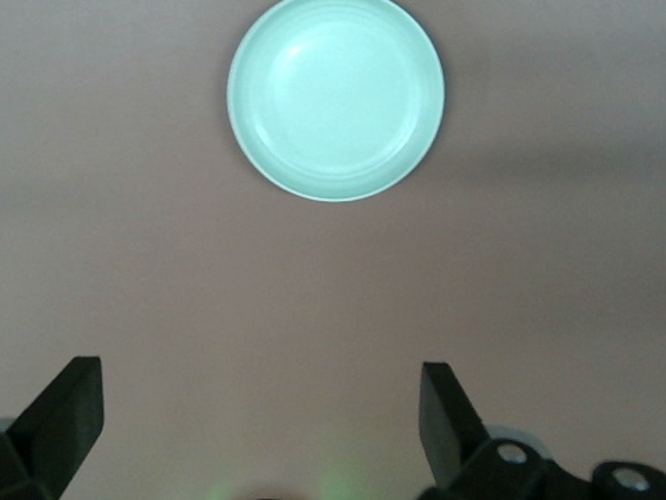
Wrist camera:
fingertip distance (the green plate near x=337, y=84)	396 millimetres
